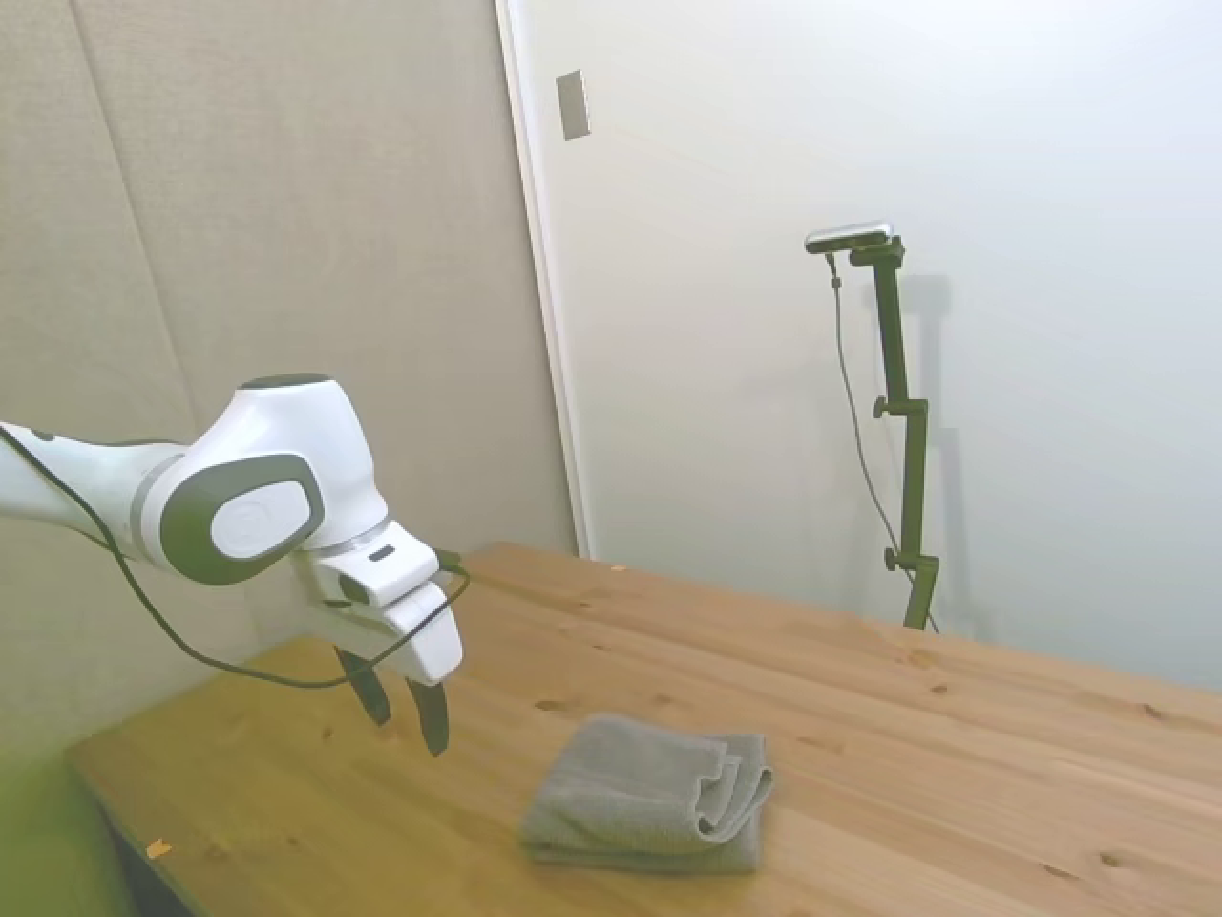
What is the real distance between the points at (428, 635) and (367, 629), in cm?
7.6
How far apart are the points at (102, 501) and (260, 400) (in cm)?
13.9
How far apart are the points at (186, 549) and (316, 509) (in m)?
0.09
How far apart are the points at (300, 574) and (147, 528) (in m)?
0.13
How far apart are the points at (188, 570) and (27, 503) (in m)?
0.12
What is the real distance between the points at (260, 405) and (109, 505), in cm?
13.3
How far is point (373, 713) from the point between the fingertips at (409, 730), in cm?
4.3
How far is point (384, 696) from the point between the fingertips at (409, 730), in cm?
4.6
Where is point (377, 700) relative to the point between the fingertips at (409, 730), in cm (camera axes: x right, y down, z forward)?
-3.6, -2.3, 1.6
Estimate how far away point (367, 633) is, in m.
0.64
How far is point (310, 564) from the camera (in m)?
0.60
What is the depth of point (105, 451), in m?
0.57
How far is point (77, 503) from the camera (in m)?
0.55
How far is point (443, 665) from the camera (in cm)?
60.5
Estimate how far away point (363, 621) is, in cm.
64.1
